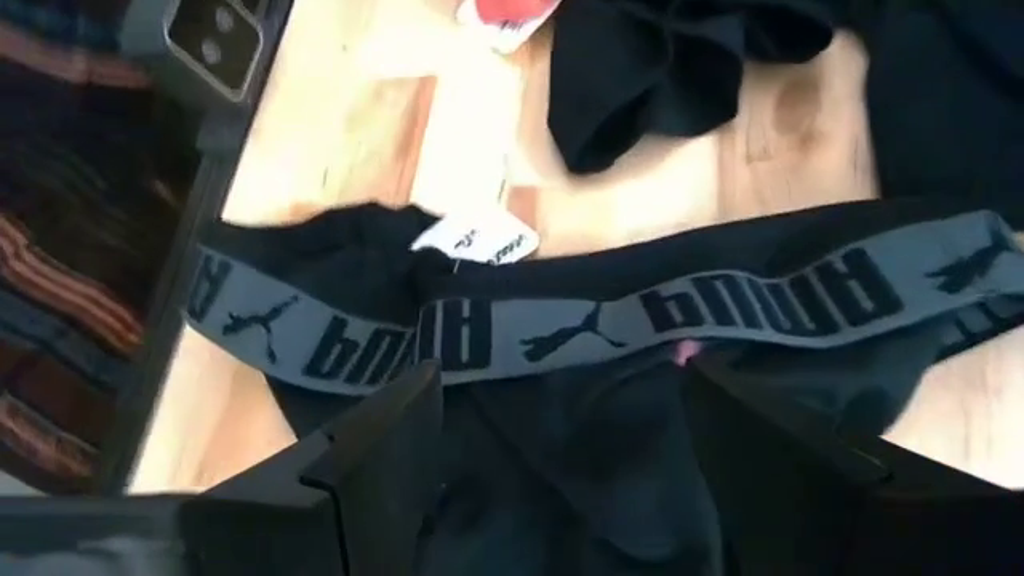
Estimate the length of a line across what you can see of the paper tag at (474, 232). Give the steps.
True size: about 4.7 cm
Endpoints: (430, 227), (539, 240)
Size in pixels = sqrt((539 - 430)^2 + (240 - 227)^2) = 110 px
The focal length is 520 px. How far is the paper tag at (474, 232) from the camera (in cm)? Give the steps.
Depth = focal length * true size / size in pixels = 520 * 4.7 / 110 = 22.2 cm
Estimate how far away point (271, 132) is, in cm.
27.0
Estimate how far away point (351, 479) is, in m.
0.060
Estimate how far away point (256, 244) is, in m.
0.222
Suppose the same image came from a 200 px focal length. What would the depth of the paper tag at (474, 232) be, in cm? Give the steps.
Depth = focal length * true size / size in pixels = 200 * 4.7 / 110 = 8.5 cm
